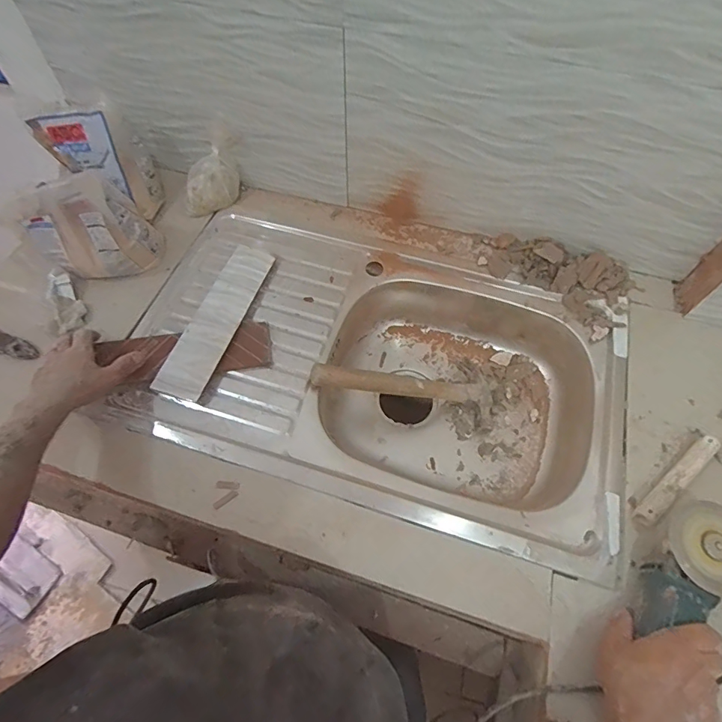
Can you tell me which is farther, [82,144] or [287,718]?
[82,144]

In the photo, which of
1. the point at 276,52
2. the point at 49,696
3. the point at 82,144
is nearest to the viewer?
the point at 49,696

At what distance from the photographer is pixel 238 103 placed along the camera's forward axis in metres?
0.773

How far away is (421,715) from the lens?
0.700m

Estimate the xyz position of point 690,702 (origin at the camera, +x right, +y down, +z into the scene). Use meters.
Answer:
(0.303, 0.314, 0.411)

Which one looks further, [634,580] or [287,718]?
[634,580]

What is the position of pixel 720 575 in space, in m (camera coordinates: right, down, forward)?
(0.390, 0.233, 0.485)

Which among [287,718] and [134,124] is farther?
[134,124]

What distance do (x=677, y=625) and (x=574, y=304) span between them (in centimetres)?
46.7

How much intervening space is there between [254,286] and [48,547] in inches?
50.97

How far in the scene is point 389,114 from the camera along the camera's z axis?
0.683 meters

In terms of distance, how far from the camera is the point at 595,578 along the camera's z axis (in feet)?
1.808

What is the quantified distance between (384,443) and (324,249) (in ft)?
1.181

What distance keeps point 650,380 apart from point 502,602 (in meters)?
0.405

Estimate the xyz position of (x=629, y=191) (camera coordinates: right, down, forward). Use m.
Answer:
(0.407, -0.257, 0.677)

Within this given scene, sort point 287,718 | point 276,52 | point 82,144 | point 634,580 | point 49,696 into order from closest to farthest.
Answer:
point 49,696
point 287,718
point 634,580
point 276,52
point 82,144

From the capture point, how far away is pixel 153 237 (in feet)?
2.513

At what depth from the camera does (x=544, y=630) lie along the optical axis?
0.529 metres

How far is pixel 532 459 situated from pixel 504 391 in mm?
129

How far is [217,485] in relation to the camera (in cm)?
60.8

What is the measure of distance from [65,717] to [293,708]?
0.132m

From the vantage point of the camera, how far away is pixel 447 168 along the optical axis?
0.724 meters

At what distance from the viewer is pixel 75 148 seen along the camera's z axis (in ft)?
2.619
